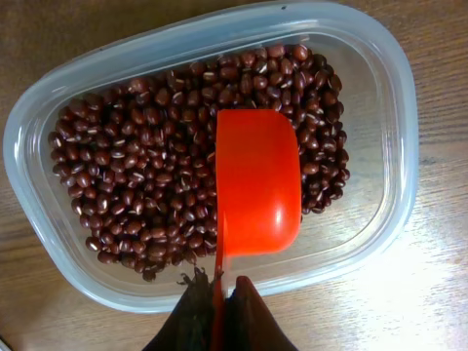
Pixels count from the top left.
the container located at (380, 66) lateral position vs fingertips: right: 0.055 m
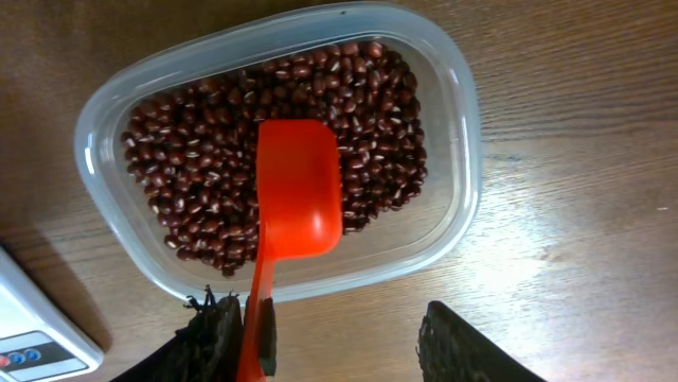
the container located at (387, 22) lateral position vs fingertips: right: 0.017 m
